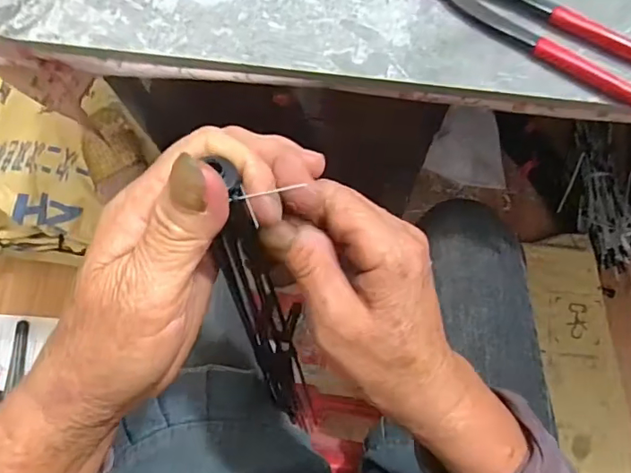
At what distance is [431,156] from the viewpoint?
110.6 cm

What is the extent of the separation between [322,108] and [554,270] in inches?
23.21

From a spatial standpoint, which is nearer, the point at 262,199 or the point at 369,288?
the point at 262,199

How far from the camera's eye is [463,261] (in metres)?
0.50

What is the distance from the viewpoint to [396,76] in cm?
35.2

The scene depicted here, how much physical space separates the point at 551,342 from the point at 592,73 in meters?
0.84

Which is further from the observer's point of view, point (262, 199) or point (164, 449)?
point (164, 449)

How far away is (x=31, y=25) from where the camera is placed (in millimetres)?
371

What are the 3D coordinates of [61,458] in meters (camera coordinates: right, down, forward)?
(-0.102, 0.090, 0.218)

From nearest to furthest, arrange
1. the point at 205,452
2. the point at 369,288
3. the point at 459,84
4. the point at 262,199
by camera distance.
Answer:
the point at 262,199 → the point at 369,288 → the point at 459,84 → the point at 205,452

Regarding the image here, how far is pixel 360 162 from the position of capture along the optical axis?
40.67 inches

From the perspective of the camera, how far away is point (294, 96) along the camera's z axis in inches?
39.21

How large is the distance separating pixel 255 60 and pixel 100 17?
0.11 meters

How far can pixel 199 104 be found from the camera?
3.358 feet

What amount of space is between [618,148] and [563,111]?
89.0cm

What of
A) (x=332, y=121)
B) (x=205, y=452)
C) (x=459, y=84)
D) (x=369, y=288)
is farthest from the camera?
(x=332, y=121)

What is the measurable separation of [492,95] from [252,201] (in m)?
0.23

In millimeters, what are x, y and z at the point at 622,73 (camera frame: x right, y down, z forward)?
(209, -111, 350)

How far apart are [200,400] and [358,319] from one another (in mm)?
264

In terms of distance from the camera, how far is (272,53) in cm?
36.0

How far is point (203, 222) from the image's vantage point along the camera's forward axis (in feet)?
0.61

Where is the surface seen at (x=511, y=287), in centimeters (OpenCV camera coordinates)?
(18.5, 4.8, 48.5)
